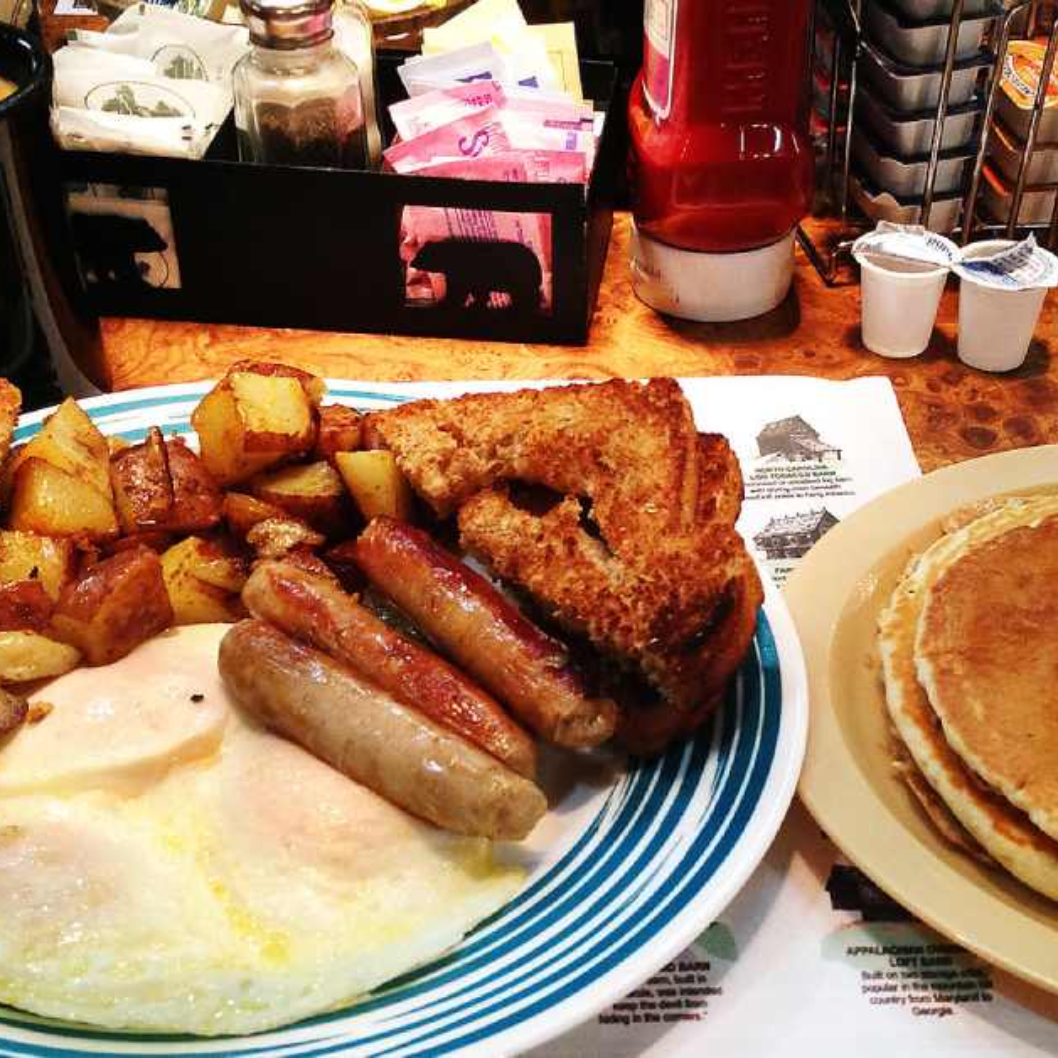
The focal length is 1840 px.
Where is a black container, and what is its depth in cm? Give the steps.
Position in the image: (341, 241)
Opposite edges: (74, 238), (607, 238)
Size in the image = 607 - 74 = 533 px
Physical size ≈ 17.9 cm
Distance = focal length * physical size / size in the image = 1840 * 17.9 / 533 = 61.8 cm
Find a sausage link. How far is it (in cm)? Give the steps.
Position in the image: (373, 735)
Opposite edges: (223, 646), (531, 828)
Size in the image = sqrt((531 - 223)^2 + (828 - 646)^2) = 358 px
Physical size ≈ 7.7 cm
Distance = focal length * physical size / size in the image = 1840 * 7.7 / 358 = 39.6 cm
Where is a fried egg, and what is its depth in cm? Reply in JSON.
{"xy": [165, 863], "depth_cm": 39.0}
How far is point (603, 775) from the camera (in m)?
0.425
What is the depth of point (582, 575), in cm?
42.3
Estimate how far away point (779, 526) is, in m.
0.537
